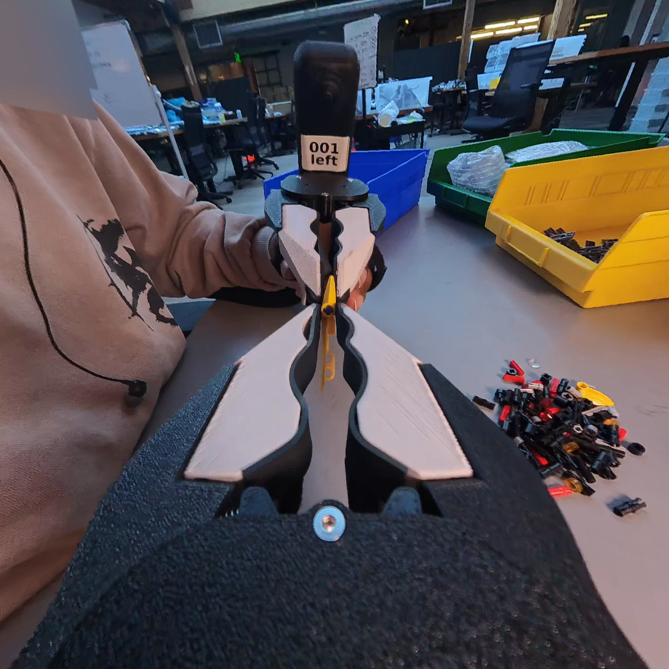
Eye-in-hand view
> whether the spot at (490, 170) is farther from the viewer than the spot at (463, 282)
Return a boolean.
true
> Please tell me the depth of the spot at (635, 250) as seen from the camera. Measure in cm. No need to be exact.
26 cm
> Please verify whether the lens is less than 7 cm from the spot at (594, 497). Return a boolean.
false
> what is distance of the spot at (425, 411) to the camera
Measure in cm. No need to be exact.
8 cm
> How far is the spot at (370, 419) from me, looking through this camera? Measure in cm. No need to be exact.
8 cm
